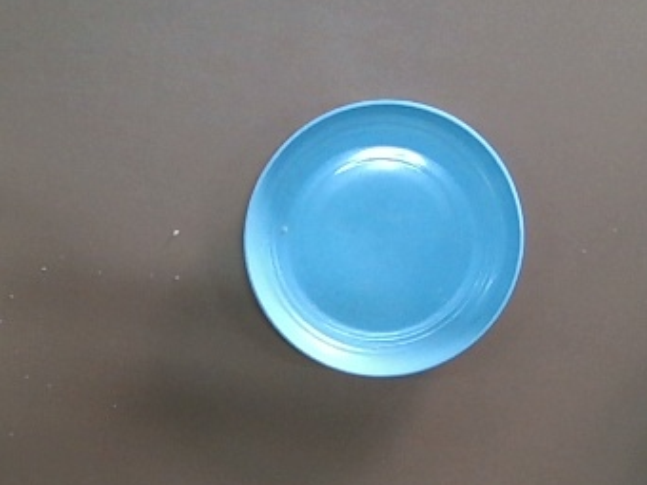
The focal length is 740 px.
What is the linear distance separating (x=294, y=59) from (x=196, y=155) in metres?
0.10

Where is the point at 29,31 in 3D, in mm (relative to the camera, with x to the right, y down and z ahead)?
(-210, -151, 520)

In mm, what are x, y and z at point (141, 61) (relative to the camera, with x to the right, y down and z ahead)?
(-131, -129, 528)

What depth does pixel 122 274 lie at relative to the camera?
0.55 meters

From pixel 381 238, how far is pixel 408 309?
0.06 meters

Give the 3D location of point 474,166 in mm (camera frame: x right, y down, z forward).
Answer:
(106, -53, 533)

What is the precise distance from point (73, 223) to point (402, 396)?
0.28 meters

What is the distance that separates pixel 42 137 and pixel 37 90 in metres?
0.03

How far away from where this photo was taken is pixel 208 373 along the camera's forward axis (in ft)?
1.83

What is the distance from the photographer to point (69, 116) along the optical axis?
52.9cm

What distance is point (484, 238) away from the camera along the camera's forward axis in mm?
543

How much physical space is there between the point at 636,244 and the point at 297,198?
256 millimetres

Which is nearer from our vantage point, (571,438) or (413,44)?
(413,44)

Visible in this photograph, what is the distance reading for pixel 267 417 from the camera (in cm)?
56.6

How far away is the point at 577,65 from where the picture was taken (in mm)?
547

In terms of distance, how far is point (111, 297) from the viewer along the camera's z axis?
54.7 cm

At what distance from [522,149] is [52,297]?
36.6 cm

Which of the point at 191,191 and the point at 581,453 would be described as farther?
the point at 581,453

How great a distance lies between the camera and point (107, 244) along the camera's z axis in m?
0.54

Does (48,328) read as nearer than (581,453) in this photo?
Yes

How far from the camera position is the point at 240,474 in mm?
570
